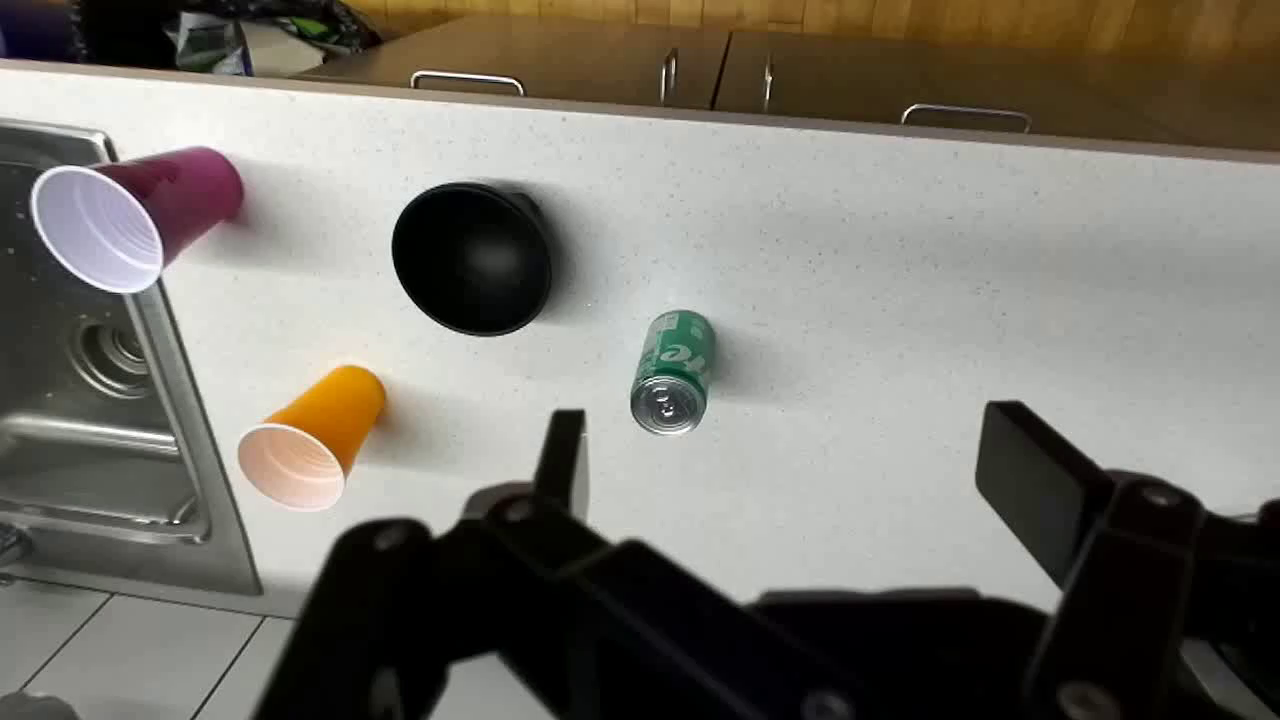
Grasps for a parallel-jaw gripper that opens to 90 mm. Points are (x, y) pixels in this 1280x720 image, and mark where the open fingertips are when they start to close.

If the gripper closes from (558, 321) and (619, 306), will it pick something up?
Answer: No

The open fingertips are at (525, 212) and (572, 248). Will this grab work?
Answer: No

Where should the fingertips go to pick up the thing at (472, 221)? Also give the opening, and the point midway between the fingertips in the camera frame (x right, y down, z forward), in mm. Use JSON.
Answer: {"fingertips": [[516, 236], [579, 214]], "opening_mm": 53, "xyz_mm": [-75, -95, 549]}

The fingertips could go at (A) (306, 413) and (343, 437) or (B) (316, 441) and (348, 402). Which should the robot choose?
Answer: B

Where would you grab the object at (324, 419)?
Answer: [[275, 396], [367, 460]]

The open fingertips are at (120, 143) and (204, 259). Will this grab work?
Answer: Yes

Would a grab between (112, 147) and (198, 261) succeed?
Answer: Yes

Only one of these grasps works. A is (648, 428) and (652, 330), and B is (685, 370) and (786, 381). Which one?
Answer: A

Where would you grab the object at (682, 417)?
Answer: [[622, 374], [720, 392]]

